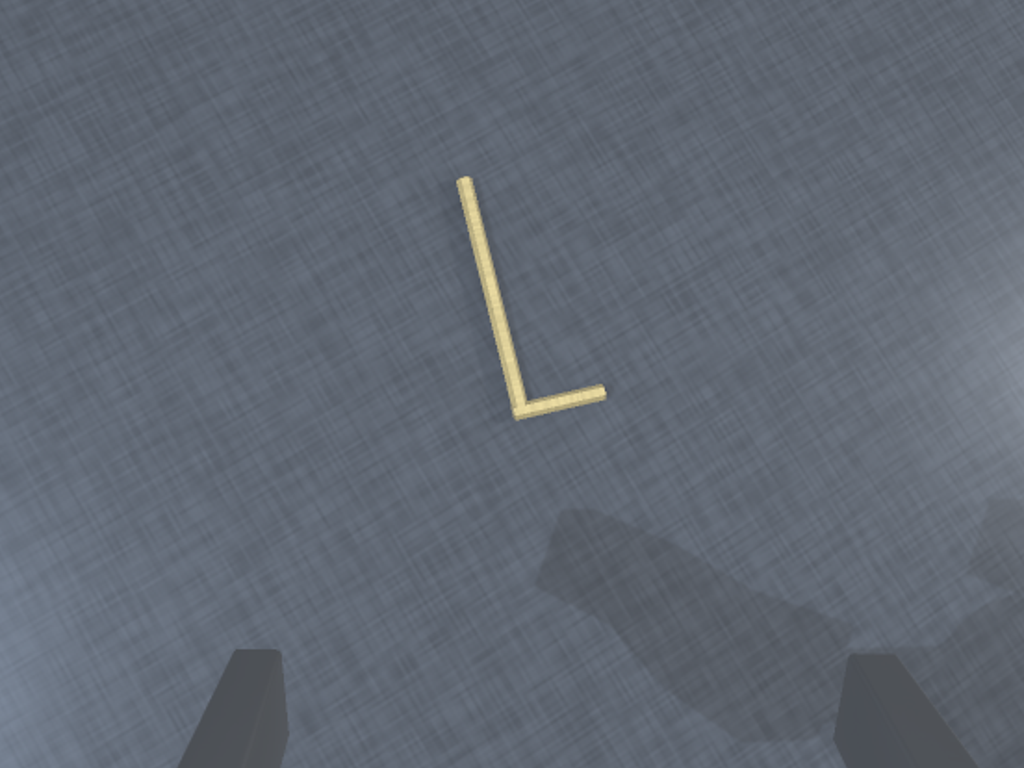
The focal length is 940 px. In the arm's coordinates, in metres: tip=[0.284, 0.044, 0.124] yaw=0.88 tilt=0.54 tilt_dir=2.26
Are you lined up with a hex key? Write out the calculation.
Hex key: pixel (501, 323)
Spot straight below the gripper: (496, 634)
Offset right in the picture ≈ 0.001 m
Offset up in the picture ≈ 0.071 m
Picture right, in the arm's axes = (cos(yaw), sin(yaw)) = (cos(0.88), sin(0.88)) = (0.637, 0.771)
Picture up, in the arm's axes = (-sin(yaw), cos(yaw)) = (-0.771, 0.637)
Move = offset right × picture right + offset up × picture up = 0.001 × (0.637, 0.771) + 0.071 × (-0.771, 0.637) = (-0.054, 0.046) m
New position = tip + move = (0.284, 0.044) + (-0.054, 0.046) = (0.230, 0.090) m
Length of the move = √((-0.054)² + 0.046²) = 0.071 m
Lined up (within 0.02 m)? 0.071 ≥ 0.02, so no
